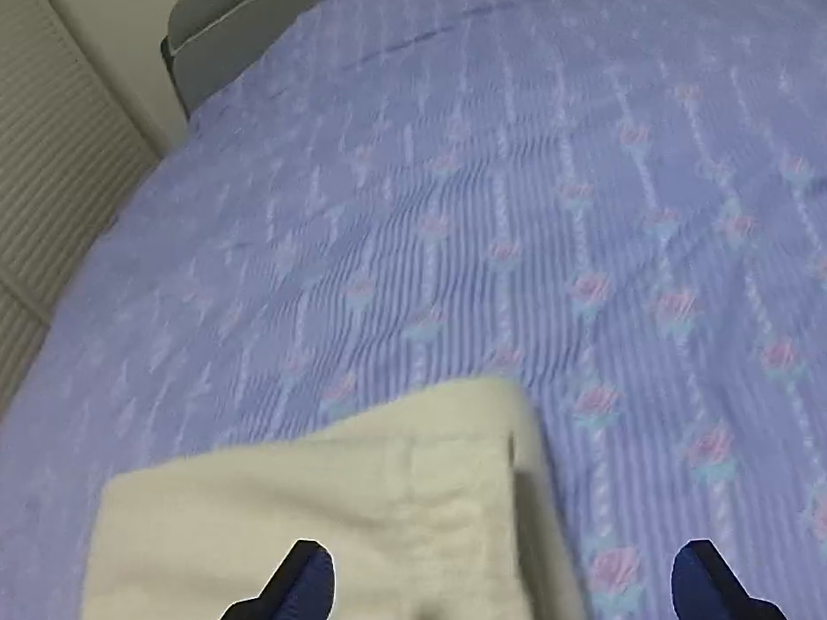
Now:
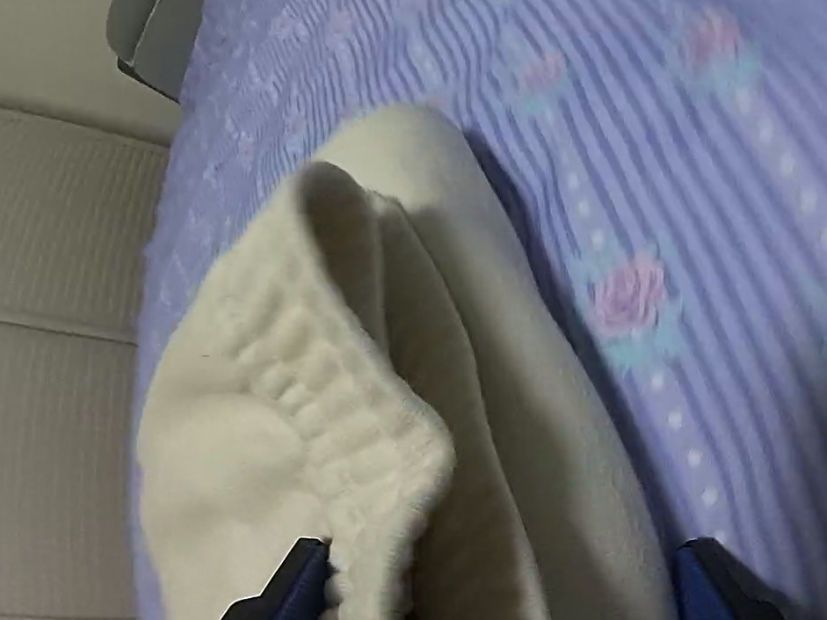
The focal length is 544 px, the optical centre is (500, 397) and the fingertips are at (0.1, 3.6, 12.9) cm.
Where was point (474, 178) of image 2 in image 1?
[538, 446]
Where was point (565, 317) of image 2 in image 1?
[572, 567]
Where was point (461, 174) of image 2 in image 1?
[533, 441]
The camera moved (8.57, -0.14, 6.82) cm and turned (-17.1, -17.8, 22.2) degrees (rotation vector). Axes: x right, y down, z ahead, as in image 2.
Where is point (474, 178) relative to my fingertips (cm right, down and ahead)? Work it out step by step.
Match in image 1: (538, 446)
Lens distortion: small
Without the rotation = (538, 446) rotated by (17.1, 17.8, -22.2) degrees = (702, 227)
Parallax in x = 702 − 474 = 228 px
Pixels from centre = 702 − 500 = 202 px
Depth = (focal length × move right − pixels from centre × move ahead) / parallax = (544 × 8.57 − 202 × 6.82) / 228 = (4662.08 − 1377.64) / 228 = 3284.44 / 228 = 14.4 cm
Right of the camera ≈ -0.8 cm
Down from the camera ≈ -6.1 cm
From the fingertips = (right, down, depth) − fingertips = (-0.8, -6.1, 14.4) − (0.1, 3.6, 12.9) = (-0.9, -9.7, 1.5) cm
Would the fingertips close on that exact spot? no
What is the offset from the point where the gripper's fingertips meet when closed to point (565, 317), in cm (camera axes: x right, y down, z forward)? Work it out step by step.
Match in image 1: (572, 567)
Lens distortion: small
Without the rotation = (572, 567) rotated by (17.1, 17.8, -22.2) degrees = (781, 335)
Parallax in x = 781 − 565 = 216 px
Pixels from centre = 781 − 500 = 281 px
Depth = (focal length × move right − pixels from centre × move ahead) / parallax = (544 × 8.57 − 281 × 6.82) / 216 = (4662.08 − 1916.42) / 216 = 2745.66 / 216 = 12.7 cm
Right of the camera = (x − centre x) × depth / focal length = (565 − 500) × 12.7 / 544 = 1.5 cm
Down from the camera = (y − centre y) × depth / focal length = (317 − 397) × 12.7 / 544 = -1.9 cm
From the fingertips = (right, down, depth) − fingertips = (1.5, -1.9, 12.7) − (0.1, 3.6, 12.9) = (1.4, -5.5, -0.2) cm
Would the fingertips close on that exact spot? no
